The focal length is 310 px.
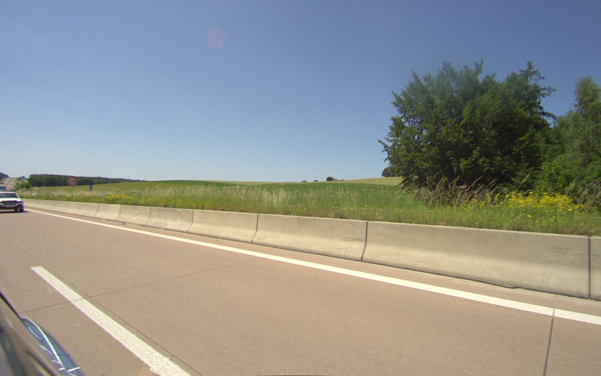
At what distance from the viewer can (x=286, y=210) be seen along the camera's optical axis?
915 cm

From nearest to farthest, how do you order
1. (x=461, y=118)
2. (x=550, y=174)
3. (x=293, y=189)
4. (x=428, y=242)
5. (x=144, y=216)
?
(x=428, y=242), (x=293, y=189), (x=144, y=216), (x=550, y=174), (x=461, y=118)

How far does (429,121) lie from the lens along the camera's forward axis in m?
36.8

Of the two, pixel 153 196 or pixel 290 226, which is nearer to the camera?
pixel 290 226

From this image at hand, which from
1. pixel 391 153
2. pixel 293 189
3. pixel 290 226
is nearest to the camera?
pixel 290 226

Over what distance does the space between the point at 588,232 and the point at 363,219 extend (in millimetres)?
3709

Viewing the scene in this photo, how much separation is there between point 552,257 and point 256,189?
8.06 metres

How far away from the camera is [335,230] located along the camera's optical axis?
7164 mm

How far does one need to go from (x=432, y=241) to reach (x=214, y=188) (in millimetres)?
8750

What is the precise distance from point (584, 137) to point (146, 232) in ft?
124

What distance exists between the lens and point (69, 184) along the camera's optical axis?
25.5 meters

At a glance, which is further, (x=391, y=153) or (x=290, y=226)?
(x=391, y=153)

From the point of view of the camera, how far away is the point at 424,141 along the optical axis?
3965cm

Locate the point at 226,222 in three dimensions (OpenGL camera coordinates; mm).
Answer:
(-2176, -1092, -9823)

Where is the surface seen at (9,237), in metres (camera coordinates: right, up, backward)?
(-9.91, -1.69, -10.81)

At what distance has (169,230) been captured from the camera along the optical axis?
11956 millimetres

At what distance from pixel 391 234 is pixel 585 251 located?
2.85 m

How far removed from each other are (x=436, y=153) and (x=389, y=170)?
23.3 ft

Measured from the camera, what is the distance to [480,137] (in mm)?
34176

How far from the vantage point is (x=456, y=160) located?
106ft

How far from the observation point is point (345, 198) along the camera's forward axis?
25.8 ft

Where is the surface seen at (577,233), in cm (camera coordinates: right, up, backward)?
(418, -68, -464)

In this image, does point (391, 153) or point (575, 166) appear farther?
point (391, 153)
